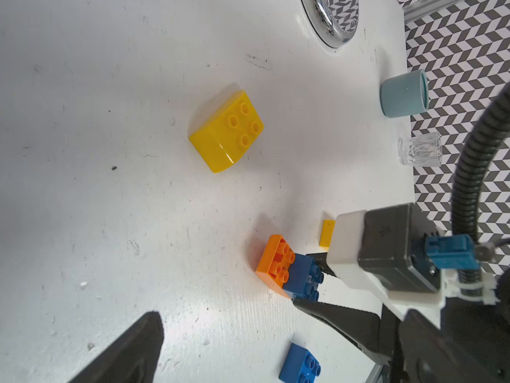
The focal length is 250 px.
**Which side edge of the image does the blue connector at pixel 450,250 manage to be nearer to than the small blue brick at pixel 306,274, right or left? Return JSON.**
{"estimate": "right"}

**Does the orange oblong brick at pixel 278,255 fail to be farther from the camera than the blue connector? Return JSON.**
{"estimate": "no"}

**Sweeping the orange oblong brick at pixel 278,255 farther from the blue connector: fingers go on which side of the orange oblong brick at pixel 278,255, left or right, in the camera view? Return JSON.**
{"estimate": "right"}

